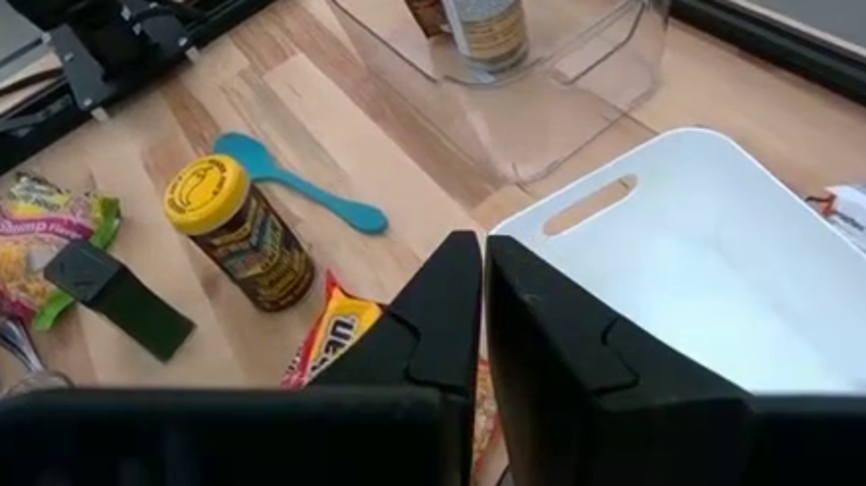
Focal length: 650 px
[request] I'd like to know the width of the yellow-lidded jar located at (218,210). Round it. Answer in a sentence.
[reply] In reality, the yellow-lidded jar located at (218,210) is 4 centimeters wide.
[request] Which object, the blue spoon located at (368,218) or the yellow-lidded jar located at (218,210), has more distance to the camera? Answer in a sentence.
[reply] Between the blue spoon located at (368,218) and the yellow-lidded jar located at (218,210), the one lying at greater depth is the blue spoon.
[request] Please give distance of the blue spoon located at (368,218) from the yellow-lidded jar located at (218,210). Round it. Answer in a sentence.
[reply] The direct distance between the blue spoon located at (368,218) and the yellow-lidded jar located at (218,210) works out to 13 centimeters.
